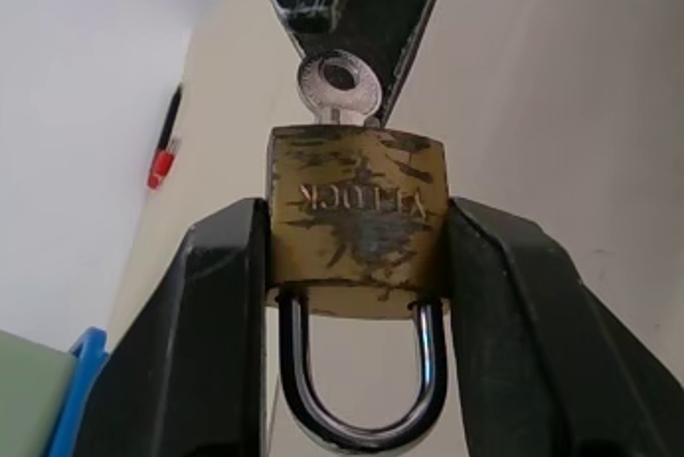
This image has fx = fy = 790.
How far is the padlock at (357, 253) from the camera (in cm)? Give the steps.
True size ≈ 3.9 cm
Opposite edges: (357, 127), (357, 454)
Size in the image = 454 − 127 = 327 px
Depth = focal length × true size ÷ size in the image = 790 × 3.9 ÷ 327 = 9.4 cm
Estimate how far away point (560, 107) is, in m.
0.235
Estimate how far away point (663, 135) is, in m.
0.193
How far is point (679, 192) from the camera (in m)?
0.182
